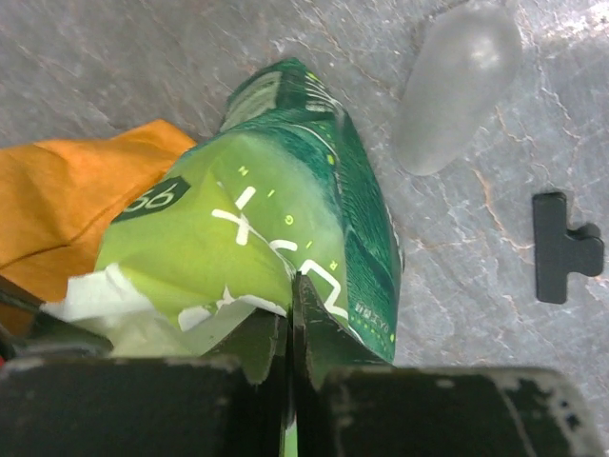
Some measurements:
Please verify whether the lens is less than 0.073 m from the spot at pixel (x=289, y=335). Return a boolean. False
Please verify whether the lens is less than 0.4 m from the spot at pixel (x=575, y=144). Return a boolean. True
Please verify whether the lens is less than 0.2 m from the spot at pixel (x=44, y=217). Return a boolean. False
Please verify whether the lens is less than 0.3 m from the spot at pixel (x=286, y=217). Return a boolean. True
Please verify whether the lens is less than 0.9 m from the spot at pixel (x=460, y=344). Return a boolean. True
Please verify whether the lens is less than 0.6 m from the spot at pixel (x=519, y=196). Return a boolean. True
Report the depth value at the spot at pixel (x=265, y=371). 0.068 m
